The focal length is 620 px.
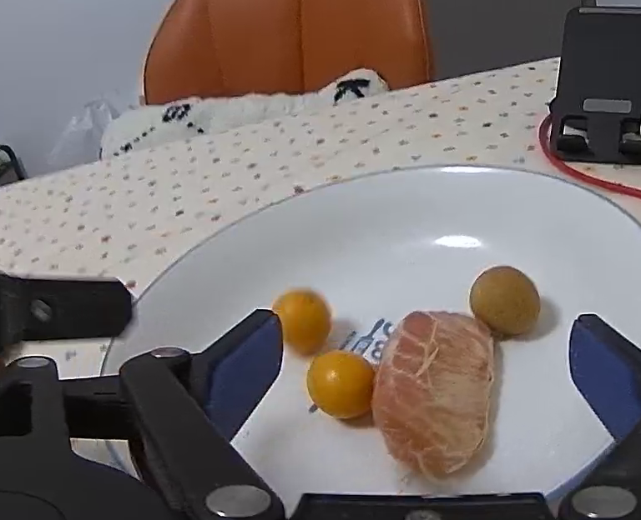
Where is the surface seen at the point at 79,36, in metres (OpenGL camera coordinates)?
(-0.747, 0.639, -1.696)

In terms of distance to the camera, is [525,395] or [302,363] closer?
[525,395]

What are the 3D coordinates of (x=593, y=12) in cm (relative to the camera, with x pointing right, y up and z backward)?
(17.5, 16.0, -35.4)

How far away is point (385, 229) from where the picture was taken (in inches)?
11.38

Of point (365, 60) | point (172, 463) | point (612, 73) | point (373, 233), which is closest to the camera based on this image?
point (172, 463)

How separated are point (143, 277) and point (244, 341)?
0.255 metres

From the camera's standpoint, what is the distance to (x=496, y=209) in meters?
0.265

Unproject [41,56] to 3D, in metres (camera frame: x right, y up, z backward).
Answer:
(-0.889, 0.591, -1.727)

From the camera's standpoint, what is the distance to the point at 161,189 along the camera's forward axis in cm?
47.3

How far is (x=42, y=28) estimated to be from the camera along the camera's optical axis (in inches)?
66.22

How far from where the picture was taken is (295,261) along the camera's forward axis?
29.1 centimetres

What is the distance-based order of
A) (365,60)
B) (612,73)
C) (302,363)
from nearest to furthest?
(302,363) → (612,73) → (365,60)

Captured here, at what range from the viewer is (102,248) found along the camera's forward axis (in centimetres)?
40.7

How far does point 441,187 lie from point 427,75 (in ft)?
1.404

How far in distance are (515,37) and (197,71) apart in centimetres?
111.9

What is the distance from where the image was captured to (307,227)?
295mm

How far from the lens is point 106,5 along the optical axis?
64.82 inches

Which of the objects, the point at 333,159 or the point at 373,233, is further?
the point at 333,159

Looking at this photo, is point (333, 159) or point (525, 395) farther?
point (333, 159)

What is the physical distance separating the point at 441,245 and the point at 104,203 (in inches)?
12.12

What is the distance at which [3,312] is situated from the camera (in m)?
0.136

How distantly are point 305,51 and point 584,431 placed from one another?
76.2 cm

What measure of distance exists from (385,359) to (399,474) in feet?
0.129
